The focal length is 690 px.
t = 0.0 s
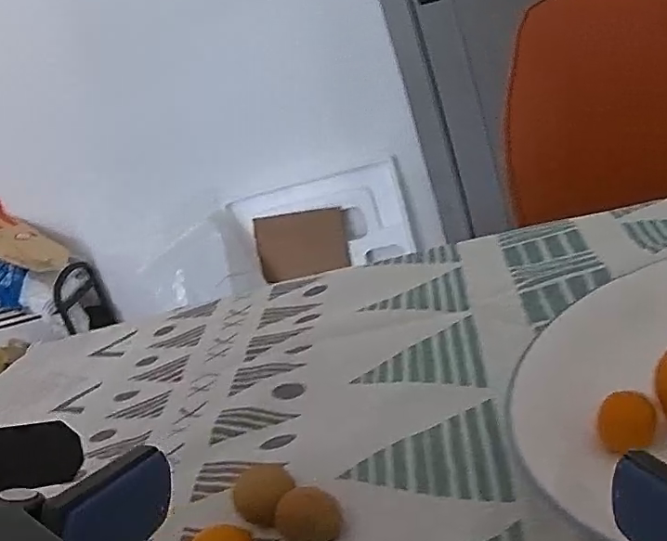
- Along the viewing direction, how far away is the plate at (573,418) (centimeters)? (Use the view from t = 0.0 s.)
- 25.2 cm
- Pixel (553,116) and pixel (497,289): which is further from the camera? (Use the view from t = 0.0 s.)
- pixel (553,116)
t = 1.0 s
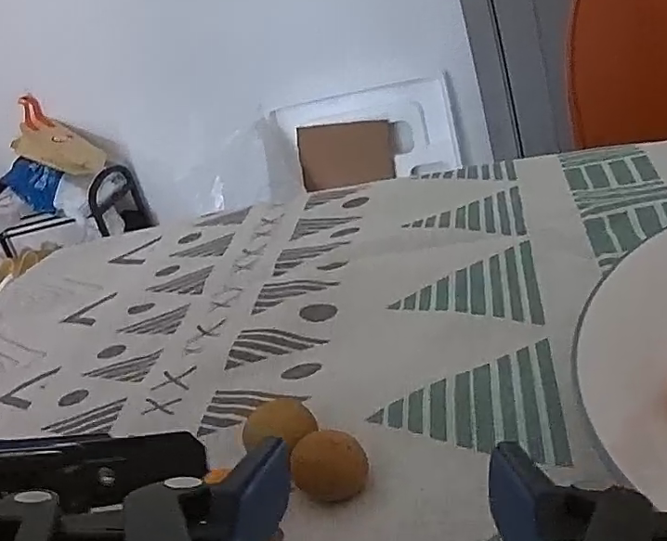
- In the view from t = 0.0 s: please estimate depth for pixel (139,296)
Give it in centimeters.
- 195.8 cm
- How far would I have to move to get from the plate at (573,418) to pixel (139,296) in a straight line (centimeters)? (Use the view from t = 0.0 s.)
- 182.7 cm
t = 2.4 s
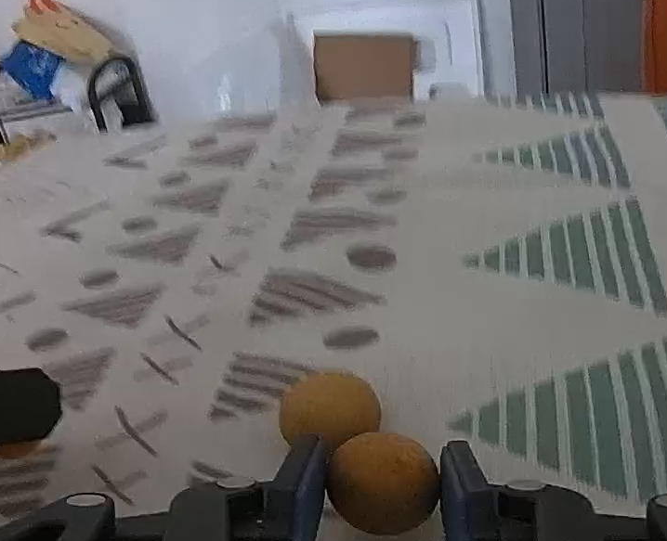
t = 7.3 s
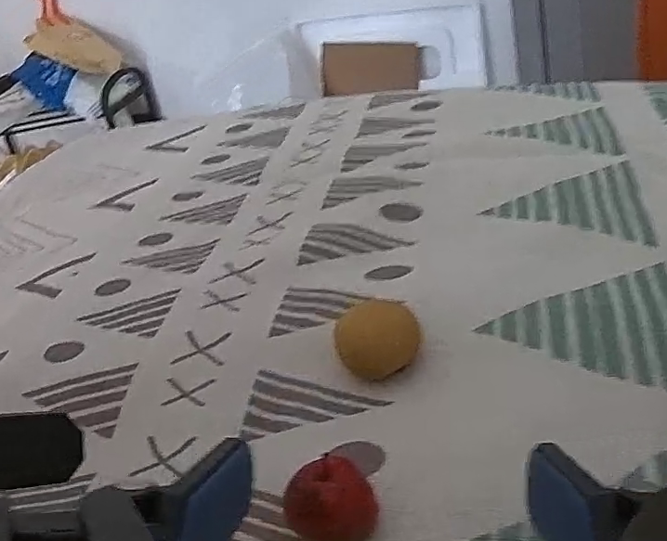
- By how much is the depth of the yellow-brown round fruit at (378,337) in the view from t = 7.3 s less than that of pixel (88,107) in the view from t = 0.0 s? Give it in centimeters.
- 156.1 cm
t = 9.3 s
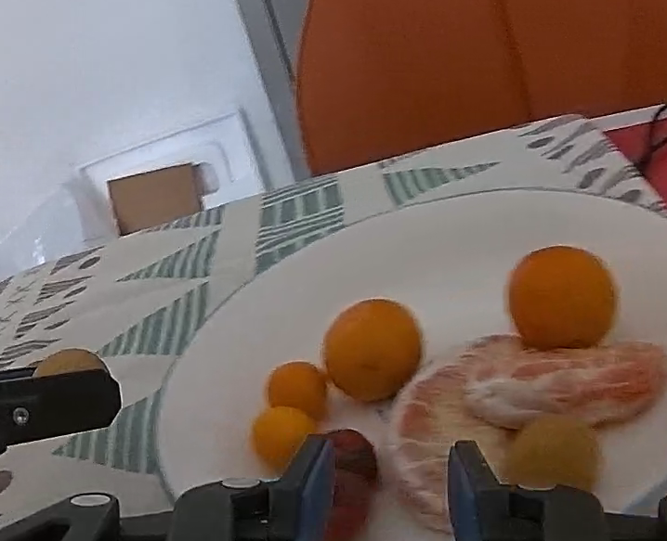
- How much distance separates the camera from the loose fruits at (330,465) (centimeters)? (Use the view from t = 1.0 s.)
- 22.5 cm
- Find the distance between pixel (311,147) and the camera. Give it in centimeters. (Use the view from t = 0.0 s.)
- 172.9 cm
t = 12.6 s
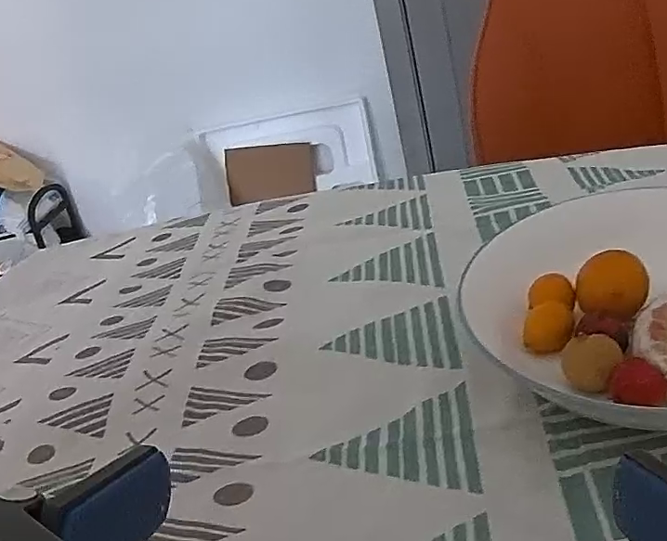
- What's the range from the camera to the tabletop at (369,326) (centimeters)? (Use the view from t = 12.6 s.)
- 38.9 cm
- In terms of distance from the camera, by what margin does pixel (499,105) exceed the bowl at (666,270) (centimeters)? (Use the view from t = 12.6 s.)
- 37.4 cm
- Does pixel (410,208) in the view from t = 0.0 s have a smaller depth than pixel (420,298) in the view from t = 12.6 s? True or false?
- false
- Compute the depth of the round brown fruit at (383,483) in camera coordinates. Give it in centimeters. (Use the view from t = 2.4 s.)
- 12.4 cm
